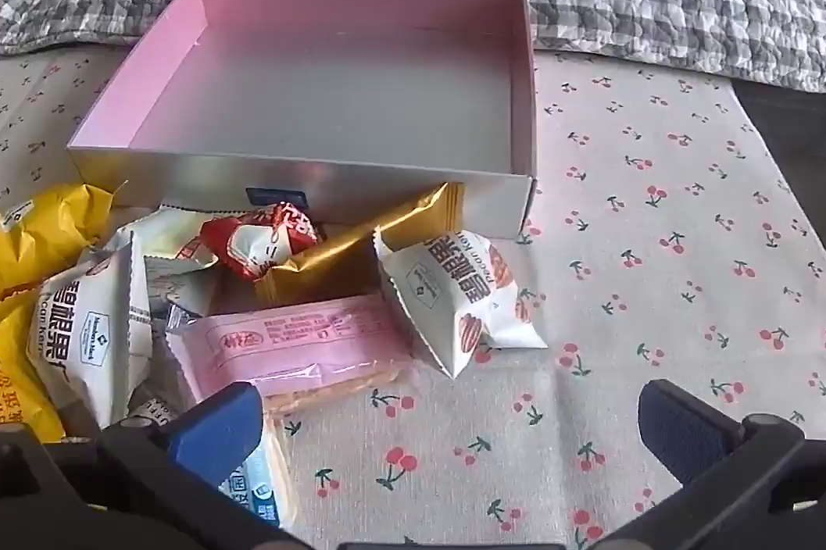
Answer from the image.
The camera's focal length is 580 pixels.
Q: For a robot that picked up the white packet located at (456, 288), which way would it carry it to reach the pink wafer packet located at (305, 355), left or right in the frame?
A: left
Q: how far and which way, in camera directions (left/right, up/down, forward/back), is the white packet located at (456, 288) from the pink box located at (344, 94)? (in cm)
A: right: 7.0, then down: 11.4, then back: 14.5
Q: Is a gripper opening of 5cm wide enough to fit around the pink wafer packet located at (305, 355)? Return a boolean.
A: True
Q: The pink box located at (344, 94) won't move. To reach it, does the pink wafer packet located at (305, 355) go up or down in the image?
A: up
